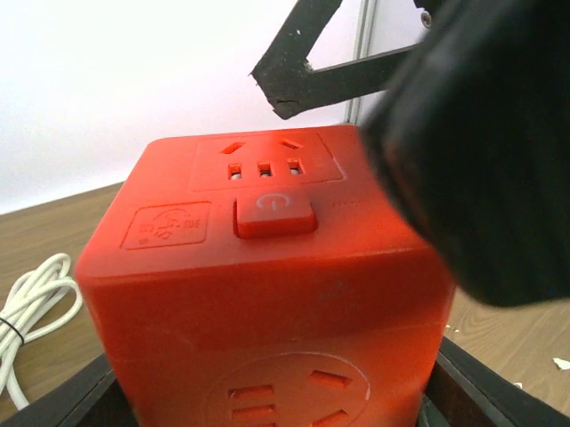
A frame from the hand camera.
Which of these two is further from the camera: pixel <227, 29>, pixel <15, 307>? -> pixel <227, 29>
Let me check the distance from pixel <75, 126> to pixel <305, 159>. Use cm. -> 56.1
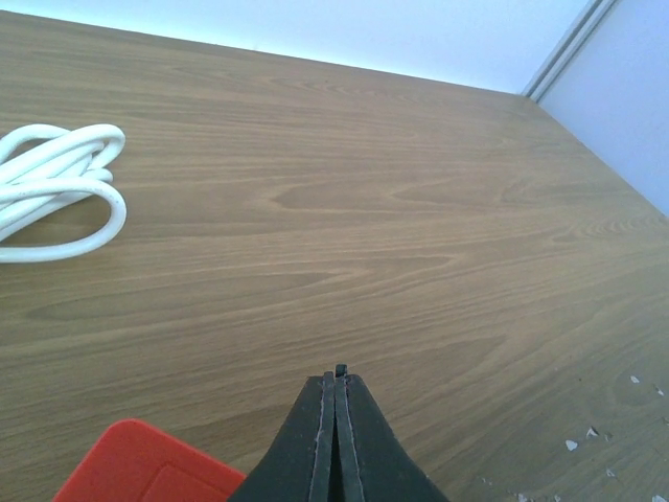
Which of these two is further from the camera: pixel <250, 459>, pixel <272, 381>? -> pixel <272, 381>
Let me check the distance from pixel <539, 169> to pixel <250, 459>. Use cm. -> 47.7
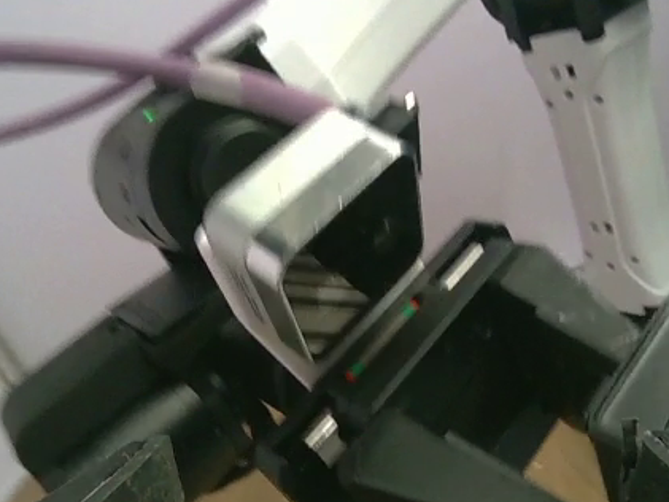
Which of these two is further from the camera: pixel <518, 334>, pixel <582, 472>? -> pixel <582, 472>
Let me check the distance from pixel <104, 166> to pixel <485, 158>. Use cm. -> 55.3
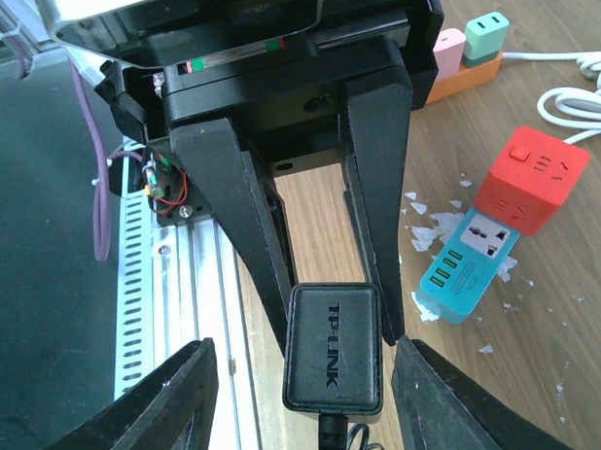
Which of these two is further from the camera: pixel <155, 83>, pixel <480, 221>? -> pixel <480, 221>
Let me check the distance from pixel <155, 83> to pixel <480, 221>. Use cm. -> 31.7
